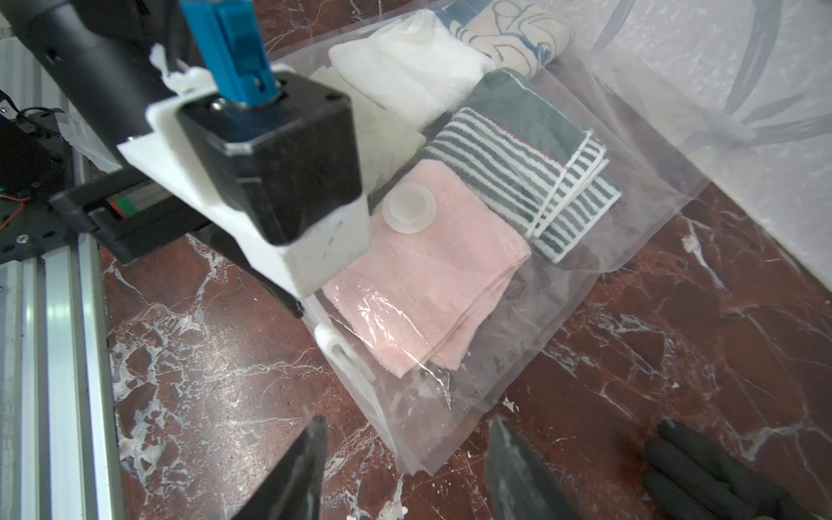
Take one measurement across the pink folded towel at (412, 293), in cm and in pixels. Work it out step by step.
Real size ~ 18.0 cm
Edge pixels: (373, 354), (476, 196)
Size in pixels = sqrt((476 - 373)**2 + (354 - 196)**2) = 189 px
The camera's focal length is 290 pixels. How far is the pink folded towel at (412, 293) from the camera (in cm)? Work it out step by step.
Depth = focal length * real size / size in pixels = 290 * 18.0 / 189 = 27.6 cm
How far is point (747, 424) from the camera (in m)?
0.27
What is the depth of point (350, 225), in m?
0.08
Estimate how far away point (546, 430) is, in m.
0.26
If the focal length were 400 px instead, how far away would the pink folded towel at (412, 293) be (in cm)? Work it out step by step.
Depth = focal length * real size / size in pixels = 400 * 18.0 / 189 = 38.1 cm
